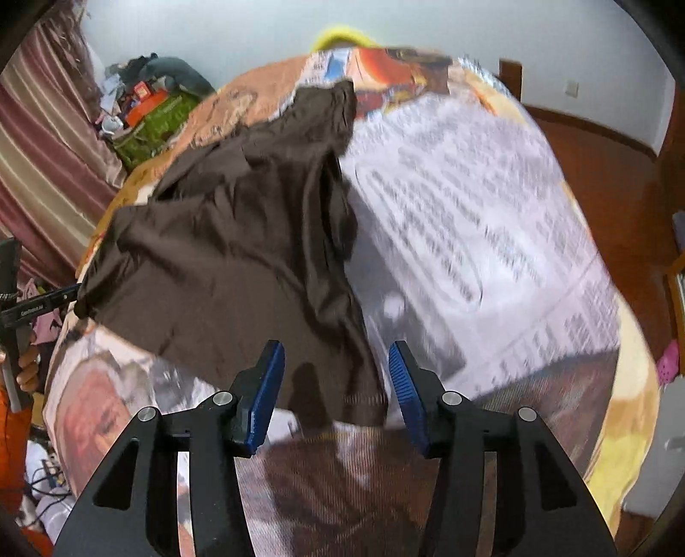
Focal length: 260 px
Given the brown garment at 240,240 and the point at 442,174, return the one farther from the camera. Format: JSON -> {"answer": "brown garment at 240,240"}
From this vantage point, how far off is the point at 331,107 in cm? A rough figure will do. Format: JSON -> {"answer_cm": 24}
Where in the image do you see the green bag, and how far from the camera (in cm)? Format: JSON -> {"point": [159, 124], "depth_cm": 103}
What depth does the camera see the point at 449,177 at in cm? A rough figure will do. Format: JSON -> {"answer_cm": 15}
